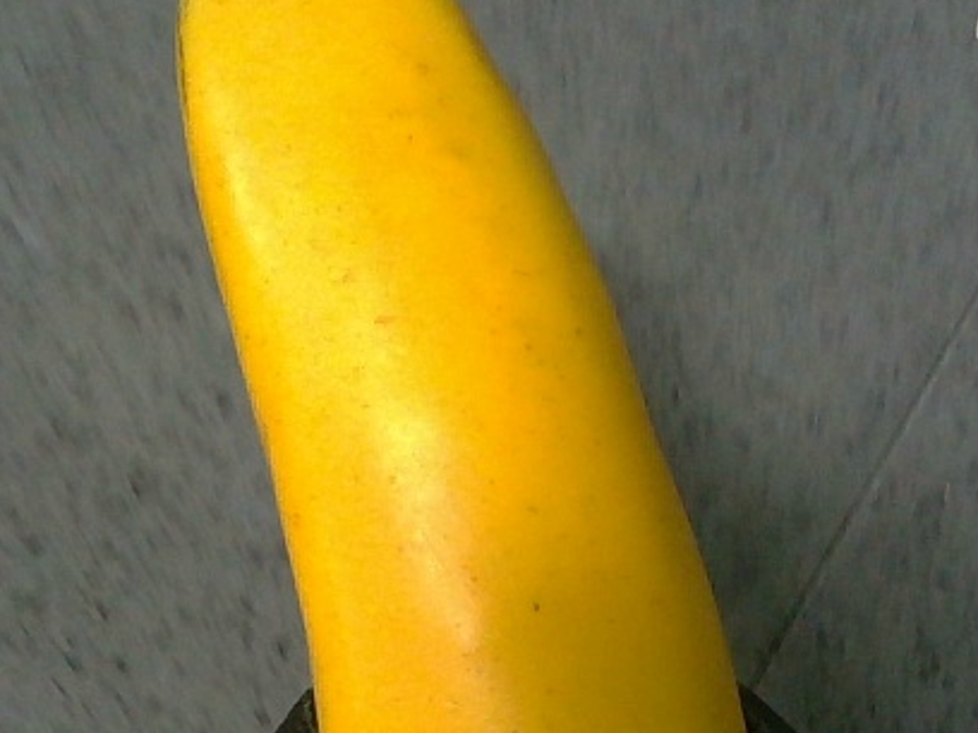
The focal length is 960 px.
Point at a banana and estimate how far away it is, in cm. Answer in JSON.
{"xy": [456, 511], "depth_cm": 7.1}
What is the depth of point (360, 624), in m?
0.072
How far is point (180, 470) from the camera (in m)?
0.165
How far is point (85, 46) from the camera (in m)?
0.203
